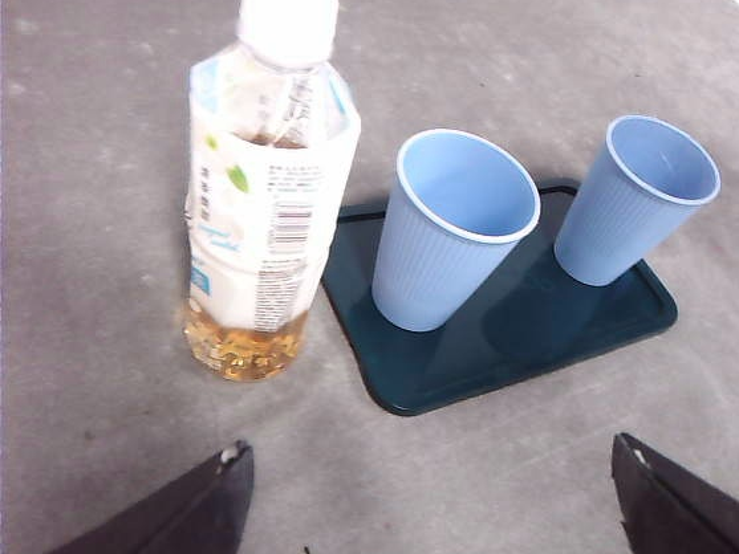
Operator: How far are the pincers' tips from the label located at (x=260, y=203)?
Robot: 13.9cm.
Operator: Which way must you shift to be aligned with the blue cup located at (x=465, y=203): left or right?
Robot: Right.
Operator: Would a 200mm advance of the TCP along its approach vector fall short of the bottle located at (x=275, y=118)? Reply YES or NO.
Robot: NO.
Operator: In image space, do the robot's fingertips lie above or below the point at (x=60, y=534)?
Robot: Above.
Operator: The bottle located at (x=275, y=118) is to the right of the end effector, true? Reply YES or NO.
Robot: NO.
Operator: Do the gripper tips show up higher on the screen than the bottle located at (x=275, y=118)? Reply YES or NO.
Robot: NO.
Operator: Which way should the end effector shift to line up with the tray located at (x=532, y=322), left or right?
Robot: Right.
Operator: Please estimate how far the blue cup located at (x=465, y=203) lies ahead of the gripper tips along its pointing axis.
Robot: 26.8cm.
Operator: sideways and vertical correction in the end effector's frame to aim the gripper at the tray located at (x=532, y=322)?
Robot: Right by 6.8cm, then down by 8.5cm.
